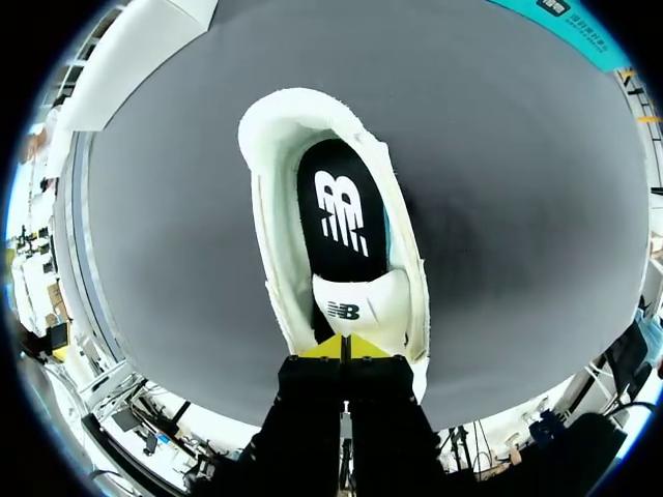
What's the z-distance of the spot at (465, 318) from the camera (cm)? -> 19.7 cm
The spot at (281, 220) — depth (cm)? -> 12.0 cm
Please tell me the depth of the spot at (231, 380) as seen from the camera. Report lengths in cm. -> 26.0 cm
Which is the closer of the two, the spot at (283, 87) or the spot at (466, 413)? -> the spot at (283, 87)
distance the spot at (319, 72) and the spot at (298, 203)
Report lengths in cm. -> 13.8 cm
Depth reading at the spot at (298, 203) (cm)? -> 14.1 cm
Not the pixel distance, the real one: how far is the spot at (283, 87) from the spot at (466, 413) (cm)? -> 49.2 cm
